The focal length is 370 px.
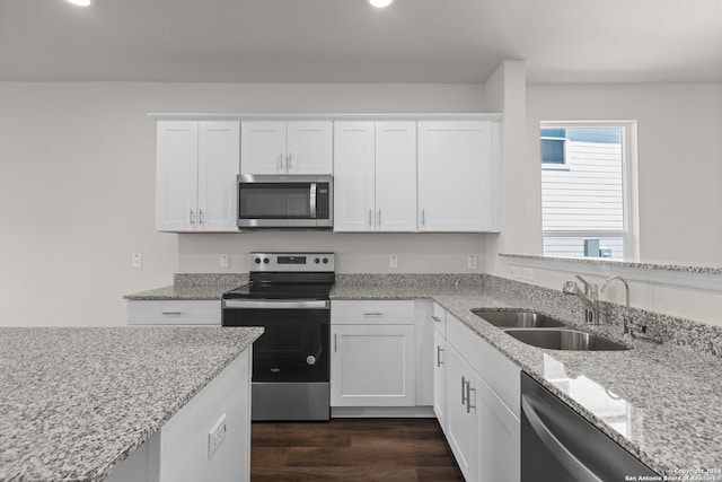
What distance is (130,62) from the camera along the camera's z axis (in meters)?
2.80

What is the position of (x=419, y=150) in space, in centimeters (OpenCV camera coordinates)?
(45, -69, 283)

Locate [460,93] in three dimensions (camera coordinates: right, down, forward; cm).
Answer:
(86, -128, 318)

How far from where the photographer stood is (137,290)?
3.12 meters

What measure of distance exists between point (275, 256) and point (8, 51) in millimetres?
2400

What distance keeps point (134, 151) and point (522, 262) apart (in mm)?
3199

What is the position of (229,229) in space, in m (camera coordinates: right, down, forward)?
(-1.00, -0.09, 2.81)

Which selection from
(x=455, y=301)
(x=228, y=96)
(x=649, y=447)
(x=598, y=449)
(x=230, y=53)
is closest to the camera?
(x=649, y=447)

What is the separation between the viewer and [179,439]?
2.73 feet

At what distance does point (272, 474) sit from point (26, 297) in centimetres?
269

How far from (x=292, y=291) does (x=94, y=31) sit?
2.15 meters

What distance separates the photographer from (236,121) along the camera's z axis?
2.81 m

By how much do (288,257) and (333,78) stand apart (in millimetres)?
1537

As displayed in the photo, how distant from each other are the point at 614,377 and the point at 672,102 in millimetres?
3420

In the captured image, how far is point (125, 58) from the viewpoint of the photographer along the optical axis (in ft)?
8.98

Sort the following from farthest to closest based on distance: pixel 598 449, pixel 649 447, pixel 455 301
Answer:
pixel 455 301 > pixel 598 449 > pixel 649 447

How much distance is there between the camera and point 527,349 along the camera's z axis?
1220 mm

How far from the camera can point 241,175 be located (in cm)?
277

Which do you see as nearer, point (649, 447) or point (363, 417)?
point (649, 447)

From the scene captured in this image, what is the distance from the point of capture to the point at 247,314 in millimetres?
2471

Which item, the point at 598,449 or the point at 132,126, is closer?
the point at 598,449

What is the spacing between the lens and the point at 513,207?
2.80 metres
